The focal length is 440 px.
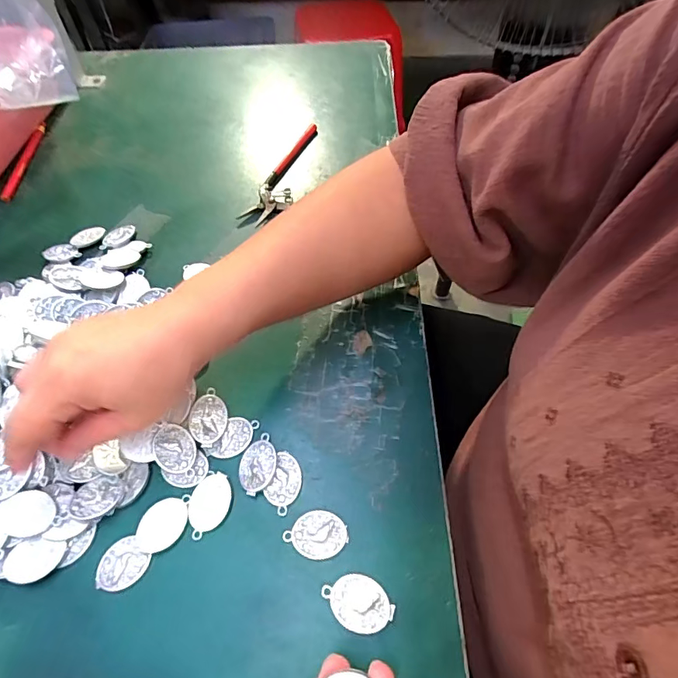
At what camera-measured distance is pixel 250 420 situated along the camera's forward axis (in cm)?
30.9

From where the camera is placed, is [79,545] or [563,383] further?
[79,545]

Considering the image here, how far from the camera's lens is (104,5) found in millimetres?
1416

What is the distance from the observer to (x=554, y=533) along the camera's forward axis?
8.38 inches

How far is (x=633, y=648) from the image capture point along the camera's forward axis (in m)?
0.177

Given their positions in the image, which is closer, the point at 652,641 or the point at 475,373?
the point at 652,641

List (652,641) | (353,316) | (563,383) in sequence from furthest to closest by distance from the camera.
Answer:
(353,316), (563,383), (652,641)

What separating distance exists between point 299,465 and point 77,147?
0.454 meters

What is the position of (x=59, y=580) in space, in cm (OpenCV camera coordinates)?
(-16.3, 13.9, 26.0)

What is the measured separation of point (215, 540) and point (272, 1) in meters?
1.973

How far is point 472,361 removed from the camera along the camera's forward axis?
493 mm

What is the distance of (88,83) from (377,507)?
635mm

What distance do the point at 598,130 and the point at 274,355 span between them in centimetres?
24.3

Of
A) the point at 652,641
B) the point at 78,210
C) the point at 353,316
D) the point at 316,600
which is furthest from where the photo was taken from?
the point at 78,210

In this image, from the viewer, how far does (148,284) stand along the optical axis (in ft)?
1.163

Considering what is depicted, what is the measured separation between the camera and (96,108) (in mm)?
517

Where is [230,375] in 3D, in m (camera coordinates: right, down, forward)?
(-0.083, 0.026, 0.328)

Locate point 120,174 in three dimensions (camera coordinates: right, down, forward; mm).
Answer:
(-239, -180, 449)

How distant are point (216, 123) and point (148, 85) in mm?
118

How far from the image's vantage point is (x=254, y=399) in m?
0.319

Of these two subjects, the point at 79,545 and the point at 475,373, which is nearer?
the point at 79,545

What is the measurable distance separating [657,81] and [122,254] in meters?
0.384

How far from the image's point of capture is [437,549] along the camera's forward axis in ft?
0.891
